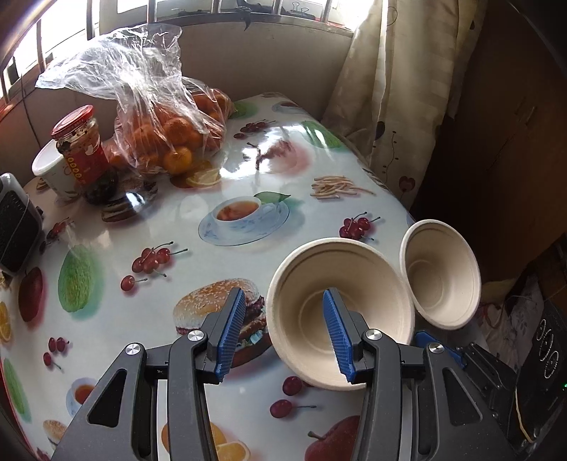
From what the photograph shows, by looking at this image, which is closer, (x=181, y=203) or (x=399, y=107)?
(x=181, y=203)

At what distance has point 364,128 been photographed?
555 millimetres

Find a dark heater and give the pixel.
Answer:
[14,230]

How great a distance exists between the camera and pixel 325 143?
345mm

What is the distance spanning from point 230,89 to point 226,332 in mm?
520

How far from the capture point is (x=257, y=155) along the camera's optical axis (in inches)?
12.45

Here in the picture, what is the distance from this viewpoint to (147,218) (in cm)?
23.2

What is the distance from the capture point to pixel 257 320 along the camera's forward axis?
0.634ft

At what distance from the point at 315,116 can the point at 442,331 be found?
0.640 metres

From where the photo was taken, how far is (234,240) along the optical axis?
0.770ft

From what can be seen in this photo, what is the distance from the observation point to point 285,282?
0.172m

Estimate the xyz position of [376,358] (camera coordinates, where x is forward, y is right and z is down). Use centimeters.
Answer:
(6.4, 3.4, 4.3)

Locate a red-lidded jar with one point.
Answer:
[81,145]

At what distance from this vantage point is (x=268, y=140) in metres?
0.339

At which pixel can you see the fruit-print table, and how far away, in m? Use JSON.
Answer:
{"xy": [312, 220], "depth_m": 0.264}

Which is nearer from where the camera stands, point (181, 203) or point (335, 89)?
point (181, 203)

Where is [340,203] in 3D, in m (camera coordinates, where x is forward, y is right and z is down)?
(0.283, 0.079, -0.047)

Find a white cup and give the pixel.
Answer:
(53, 170)

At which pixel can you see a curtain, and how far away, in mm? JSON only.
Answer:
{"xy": [389, 89], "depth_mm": 318}

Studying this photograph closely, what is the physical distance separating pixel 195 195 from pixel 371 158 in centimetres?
36.9

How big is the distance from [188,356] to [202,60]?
51.7 centimetres
